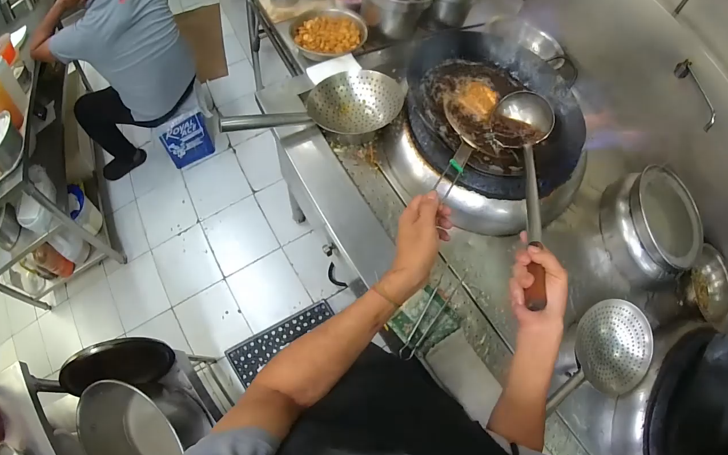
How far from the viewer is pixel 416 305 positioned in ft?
2.166

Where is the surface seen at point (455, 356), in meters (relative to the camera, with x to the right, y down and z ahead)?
(0.162, 0.246, 0.614)

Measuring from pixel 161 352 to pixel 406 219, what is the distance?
33.92 inches

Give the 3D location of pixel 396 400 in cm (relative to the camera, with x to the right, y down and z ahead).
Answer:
(9.6, 62.5, 115.6)

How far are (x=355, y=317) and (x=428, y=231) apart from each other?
0.142 metres

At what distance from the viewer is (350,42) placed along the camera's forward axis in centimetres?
90.8

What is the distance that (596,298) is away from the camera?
0.756m

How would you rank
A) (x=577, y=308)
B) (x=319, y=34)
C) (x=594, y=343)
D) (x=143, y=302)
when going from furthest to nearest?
1. (x=143, y=302)
2. (x=319, y=34)
3. (x=577, y=308)
4. (x=594, y=343)

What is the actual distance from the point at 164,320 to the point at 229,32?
5.619ft

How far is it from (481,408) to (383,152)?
0.619 m

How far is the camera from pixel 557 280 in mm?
392

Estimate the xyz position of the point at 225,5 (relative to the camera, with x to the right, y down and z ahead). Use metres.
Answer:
(-1.016, -1.460, 1.932)

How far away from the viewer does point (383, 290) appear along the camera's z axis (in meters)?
0.437

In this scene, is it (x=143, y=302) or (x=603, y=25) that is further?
(x=143, y=302)

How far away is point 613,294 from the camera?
29.67 inches

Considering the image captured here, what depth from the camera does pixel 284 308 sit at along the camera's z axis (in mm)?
1423

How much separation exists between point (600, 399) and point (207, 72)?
7.453ft

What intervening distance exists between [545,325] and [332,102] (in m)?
0.695

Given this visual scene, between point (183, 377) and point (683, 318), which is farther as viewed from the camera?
point (183, 377)

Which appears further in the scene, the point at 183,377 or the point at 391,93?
the point at 183,377

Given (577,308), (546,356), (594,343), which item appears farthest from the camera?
(577,308)

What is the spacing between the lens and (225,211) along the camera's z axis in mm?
1500

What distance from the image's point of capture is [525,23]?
96.4 cm
